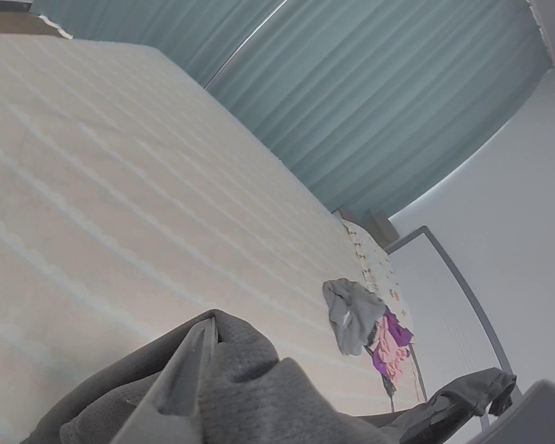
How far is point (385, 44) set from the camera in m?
1.18

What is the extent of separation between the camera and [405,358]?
75.5 centimetres

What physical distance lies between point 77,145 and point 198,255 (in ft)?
0.88

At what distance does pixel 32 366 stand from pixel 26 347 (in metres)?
0.02

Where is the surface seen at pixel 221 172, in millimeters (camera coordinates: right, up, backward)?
(-148, 133, -602)

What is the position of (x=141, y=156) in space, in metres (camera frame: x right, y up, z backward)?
(-0.250, 0.123, -0.374)

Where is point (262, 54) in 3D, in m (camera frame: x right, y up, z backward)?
(-0.049, 0.996, -1.197)

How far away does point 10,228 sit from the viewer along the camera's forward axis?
0.14m

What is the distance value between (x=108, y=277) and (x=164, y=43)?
5.059ft

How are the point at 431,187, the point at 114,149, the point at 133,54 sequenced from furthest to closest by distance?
the point at 431,187
the point at 133,54
the point at 114,149

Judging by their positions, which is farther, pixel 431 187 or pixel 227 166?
pixel 431 187

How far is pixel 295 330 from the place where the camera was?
46.4cm

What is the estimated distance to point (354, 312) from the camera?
626mm

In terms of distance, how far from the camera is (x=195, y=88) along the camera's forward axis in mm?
921

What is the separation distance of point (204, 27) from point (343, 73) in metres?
0.90

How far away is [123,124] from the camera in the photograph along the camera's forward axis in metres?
0.38

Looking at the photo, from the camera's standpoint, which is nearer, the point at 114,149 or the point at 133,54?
the point at 114,149

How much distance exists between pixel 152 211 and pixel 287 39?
53.87 inches

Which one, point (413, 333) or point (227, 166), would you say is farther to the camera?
point (413, 333)

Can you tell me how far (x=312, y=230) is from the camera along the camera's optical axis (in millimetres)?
954

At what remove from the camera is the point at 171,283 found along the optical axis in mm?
289

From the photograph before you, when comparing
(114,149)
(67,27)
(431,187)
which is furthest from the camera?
(431,187)

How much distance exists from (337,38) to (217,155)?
3.836 feet
